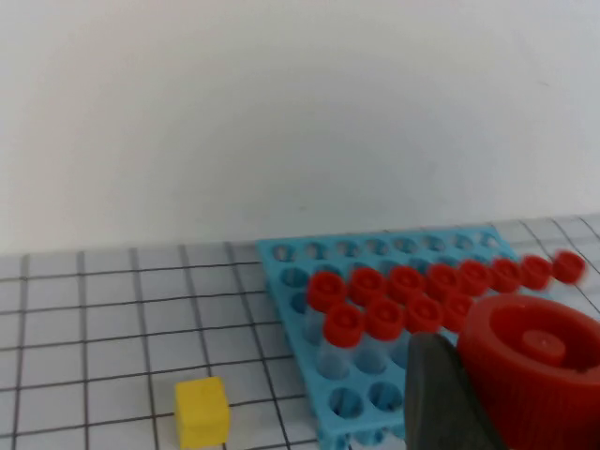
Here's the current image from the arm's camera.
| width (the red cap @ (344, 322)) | 2.9 centimetres. |
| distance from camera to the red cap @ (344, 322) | 42.5 centimetres. |
